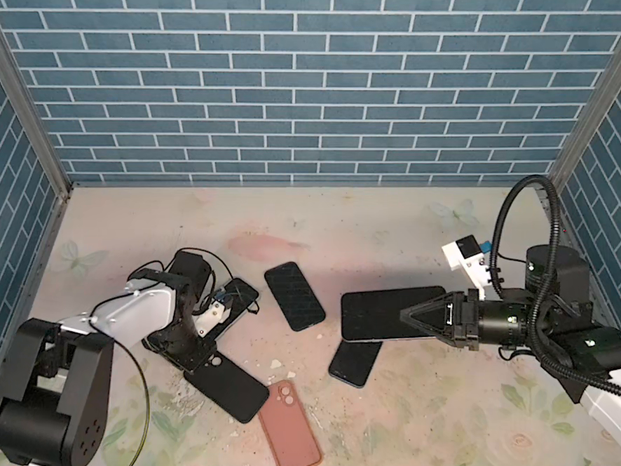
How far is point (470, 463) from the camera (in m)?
0.838
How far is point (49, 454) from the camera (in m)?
0.470
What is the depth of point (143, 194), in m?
1.235
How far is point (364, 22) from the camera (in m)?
0.957
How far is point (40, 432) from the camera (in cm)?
47.1
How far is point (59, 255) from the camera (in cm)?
111.2
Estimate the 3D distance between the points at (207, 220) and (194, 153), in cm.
16.3
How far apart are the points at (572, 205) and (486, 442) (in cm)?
64.4
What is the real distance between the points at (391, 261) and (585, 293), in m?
0.527
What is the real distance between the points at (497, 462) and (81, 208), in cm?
100.2
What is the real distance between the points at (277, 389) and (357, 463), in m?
0.179
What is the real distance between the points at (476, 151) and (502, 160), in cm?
7.4
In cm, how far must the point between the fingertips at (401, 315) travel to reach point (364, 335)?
5.9
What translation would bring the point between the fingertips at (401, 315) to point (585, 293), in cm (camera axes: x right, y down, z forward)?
18.3, -4.5, -12.0
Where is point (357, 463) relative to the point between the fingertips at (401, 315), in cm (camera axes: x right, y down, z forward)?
-4.5, 26.1, 13.1
